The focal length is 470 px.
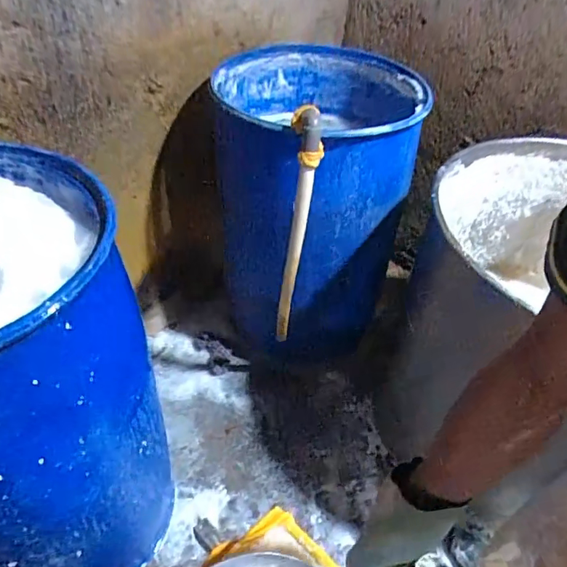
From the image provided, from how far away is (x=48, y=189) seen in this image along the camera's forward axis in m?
0.921

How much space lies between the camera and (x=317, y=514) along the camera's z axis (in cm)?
131.3

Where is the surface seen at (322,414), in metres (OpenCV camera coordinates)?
(0.136, 0.461, 1.588)

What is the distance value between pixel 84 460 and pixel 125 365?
172 mm

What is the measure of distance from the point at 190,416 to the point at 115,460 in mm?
696

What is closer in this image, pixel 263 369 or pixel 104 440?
pixel 104 440

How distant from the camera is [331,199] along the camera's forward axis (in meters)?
1.204

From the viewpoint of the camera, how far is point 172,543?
4.009ft

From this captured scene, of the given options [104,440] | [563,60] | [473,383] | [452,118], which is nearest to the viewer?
[473,383]

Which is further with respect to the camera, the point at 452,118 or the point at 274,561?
the point at 452,118

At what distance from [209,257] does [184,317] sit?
0.805 feet

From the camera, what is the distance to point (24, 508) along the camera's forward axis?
73.1 centimetres

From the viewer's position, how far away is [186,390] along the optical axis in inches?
63.03

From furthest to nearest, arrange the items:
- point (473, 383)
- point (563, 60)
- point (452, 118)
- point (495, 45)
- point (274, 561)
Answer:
point (452, 118) → point (495, 45) → point (563, 60) → point (274, 561) → point (473, 383)

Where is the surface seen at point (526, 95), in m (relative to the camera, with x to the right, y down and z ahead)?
(0.759, -0.578, 1.497)

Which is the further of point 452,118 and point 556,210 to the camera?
point 452,118

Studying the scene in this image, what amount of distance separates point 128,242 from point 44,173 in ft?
2.064

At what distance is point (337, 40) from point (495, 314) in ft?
4.424

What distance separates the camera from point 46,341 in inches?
24.43

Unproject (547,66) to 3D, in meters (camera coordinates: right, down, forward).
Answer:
(0.779, -0.630, 1.417)

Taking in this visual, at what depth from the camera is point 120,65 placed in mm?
1144

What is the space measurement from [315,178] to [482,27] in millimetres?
893

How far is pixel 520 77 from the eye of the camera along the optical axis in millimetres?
1502
